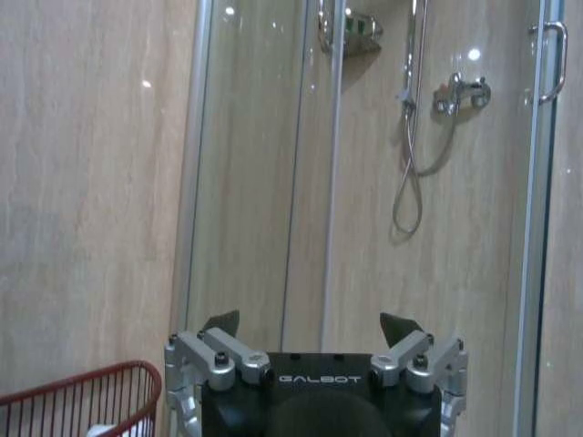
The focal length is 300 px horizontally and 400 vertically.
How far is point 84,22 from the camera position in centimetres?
64.6

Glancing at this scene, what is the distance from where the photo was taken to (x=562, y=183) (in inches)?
38.51

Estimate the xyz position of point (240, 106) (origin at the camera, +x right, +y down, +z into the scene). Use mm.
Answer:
(-137, -232, 796)

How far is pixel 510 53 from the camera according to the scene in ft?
3.569

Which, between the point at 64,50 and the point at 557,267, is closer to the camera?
the point at 64,50

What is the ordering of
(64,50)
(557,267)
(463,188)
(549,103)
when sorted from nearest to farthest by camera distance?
1. (64,50)
2. (549,103)
3. (557,267)
4. (463,188)

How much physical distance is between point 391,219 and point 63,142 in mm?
1132

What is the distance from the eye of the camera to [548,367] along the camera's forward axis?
37.77 inches

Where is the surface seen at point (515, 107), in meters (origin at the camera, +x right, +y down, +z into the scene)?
(0.815, -0.313, 1.066)

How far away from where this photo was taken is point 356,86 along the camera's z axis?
1436 millimetres

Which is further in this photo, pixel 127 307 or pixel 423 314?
pixel 423 314

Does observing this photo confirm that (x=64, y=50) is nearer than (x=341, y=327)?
Yes

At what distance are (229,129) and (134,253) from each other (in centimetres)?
34.2

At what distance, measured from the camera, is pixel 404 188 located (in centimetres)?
126.5

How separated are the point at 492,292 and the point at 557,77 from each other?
56.8 centimetres

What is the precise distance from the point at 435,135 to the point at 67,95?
1.220 m

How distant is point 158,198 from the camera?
2.584 feet

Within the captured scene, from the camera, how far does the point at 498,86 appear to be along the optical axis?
3.613 feet

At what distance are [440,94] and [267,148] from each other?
84.4 cm

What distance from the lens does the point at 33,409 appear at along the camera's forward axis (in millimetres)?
606

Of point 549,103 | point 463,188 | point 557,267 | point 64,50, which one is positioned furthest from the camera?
point 463,188

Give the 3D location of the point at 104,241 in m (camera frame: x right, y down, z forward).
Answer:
(-0.436, 0.033, 0.696)

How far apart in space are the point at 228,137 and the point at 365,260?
78.4cm
